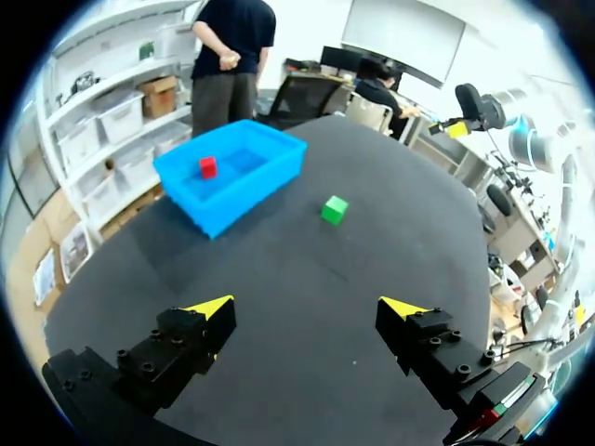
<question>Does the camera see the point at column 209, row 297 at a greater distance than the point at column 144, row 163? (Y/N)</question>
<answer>N</answer>
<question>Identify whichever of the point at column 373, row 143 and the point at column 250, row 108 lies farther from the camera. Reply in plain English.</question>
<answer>The point at column 250, row 108 is more distant.</answer>
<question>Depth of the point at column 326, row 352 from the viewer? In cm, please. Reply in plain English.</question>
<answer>Its depth is about 19.0 centimetres.</answer>
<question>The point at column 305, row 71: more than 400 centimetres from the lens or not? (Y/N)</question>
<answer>N</answer>
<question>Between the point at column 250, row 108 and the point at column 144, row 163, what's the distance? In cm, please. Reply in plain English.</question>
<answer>Around 79.2 centimetres, point to point.</answer>
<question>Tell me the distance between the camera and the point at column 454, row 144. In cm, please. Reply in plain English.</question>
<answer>Around 205.1 centimetres.</answer>
